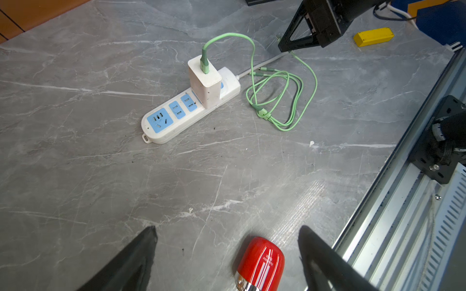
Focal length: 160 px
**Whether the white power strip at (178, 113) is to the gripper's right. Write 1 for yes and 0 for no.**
0

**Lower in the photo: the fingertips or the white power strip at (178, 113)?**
In the photo, the fingertips appear lower than the white power strip at (178, 113).

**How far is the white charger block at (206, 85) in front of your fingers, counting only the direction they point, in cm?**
About 18.4 centimeters, forward only.

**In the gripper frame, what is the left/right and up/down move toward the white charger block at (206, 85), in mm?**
It's 32 millimeters left and 50 millimeters up in the gripper's frame.

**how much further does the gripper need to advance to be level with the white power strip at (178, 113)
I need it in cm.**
21.1 centimeters or so.

